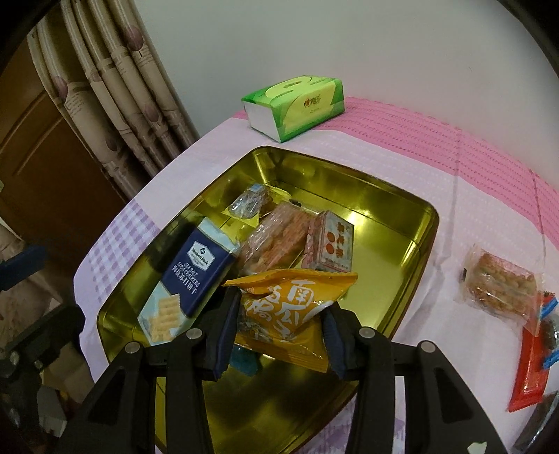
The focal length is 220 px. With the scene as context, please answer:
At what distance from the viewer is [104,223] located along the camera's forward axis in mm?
775

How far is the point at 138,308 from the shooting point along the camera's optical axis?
0.16 meters

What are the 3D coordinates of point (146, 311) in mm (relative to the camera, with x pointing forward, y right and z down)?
(158, -118, 66)

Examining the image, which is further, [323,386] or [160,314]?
[160,314]

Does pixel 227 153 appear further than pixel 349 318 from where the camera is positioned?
Yes

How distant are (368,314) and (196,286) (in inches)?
5.06

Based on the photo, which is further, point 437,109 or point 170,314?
point 437,109

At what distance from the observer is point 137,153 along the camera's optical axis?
677 mm

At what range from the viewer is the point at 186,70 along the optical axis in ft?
1.74

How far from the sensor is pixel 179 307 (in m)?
0.15

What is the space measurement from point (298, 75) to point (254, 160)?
1.047 feet

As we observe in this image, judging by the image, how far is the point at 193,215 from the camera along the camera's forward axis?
0.589ft

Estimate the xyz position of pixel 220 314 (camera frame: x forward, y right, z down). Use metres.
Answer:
(0.090, -0.026, 0.035)

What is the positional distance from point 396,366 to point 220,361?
0.07 m

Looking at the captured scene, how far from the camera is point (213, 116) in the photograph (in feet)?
2.21

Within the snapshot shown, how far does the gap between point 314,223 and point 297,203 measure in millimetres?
40

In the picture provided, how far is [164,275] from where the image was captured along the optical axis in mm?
168

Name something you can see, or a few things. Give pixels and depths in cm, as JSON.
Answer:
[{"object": "orange snack bag", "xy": [290, 307], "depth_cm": 9.4}, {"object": "tin tray", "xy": [425, 223], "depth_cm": 13.0}]
